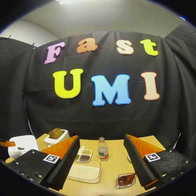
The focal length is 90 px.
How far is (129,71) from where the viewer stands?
0.739m

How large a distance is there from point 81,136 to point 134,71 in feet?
2.913

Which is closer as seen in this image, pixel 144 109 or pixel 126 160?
pixel 126 160

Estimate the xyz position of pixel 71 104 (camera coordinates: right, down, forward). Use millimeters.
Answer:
(-247, 73, 789)

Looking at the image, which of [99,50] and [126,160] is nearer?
[126,160]

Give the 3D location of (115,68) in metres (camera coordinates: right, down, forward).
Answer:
(0.163, -0.307, 0.752)

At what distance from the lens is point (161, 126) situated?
679mm

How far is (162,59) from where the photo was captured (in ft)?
2.238

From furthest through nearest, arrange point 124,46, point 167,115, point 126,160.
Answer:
point 124,46, point 167,115, point 126,160

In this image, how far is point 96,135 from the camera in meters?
0.768

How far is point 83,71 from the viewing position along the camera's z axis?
2.561ft

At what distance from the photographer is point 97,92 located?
0.764m

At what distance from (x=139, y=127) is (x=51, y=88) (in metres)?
0.979

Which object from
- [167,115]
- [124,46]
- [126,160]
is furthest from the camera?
[124,46]

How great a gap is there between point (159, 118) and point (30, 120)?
1484 millimetres

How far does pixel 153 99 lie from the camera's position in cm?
70.2

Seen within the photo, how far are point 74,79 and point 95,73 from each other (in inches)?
8.17

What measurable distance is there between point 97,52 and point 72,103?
0.630m

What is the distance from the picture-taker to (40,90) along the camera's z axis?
0.804m

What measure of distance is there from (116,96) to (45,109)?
29.58 inches

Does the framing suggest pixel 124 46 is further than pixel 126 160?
Yes

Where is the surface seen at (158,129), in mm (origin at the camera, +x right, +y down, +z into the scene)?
(632, 377, 686)

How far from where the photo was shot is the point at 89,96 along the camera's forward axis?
773mm
